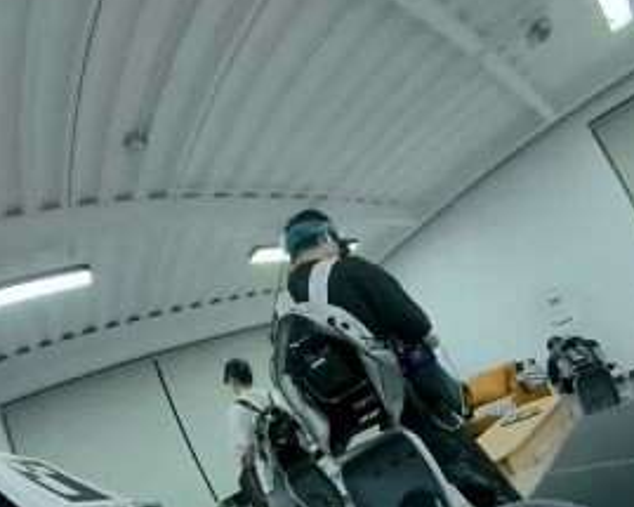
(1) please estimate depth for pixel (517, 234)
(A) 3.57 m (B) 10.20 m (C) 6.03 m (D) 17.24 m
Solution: A
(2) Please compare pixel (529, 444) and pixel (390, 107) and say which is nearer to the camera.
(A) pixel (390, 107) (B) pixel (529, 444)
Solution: B
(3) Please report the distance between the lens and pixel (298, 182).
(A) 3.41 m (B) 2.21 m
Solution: A
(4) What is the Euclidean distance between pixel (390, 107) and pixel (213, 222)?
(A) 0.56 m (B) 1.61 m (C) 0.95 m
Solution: B
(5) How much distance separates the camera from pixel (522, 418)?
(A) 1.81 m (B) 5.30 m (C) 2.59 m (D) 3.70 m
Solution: A
